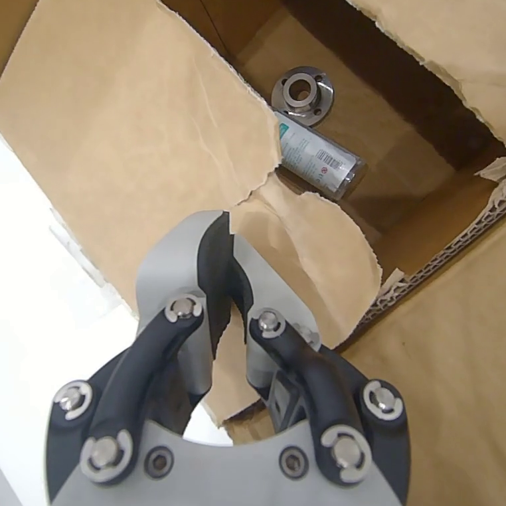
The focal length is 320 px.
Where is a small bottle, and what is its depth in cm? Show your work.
Pixel: (323, 163)
Edge pixels: (299, 177), (323, 136)
Size in the image = sqrt((323 - 299)^2 + (177 - 136)^2) = 48 px
True size ≈ 3.7 cm
Distance from the camera = focal length * true size / size in the image = 320 * 3.7 / 48 = 24.7 cm
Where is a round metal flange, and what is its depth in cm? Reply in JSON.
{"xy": [303, 93], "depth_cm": 28.8}
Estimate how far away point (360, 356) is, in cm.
13.4
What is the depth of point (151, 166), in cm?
15.8
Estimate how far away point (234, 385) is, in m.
0.148
